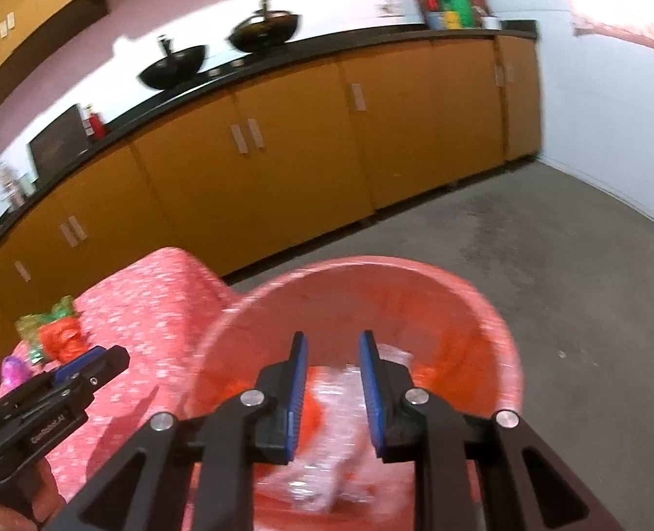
Which one is less deep in the scene, the surface at [225, 66] or the red bin seen at [491, 340]? Answer in JSON. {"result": "red bin seen at [491, 340]"}
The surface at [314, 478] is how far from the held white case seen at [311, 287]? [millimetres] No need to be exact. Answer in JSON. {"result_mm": null}
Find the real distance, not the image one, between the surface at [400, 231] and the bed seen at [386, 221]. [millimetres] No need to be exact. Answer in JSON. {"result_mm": null}
farther from camera: the surface at [150, 115] or the surface at [110, 342]? Answer in JSON. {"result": "surface at [150, 115]"}
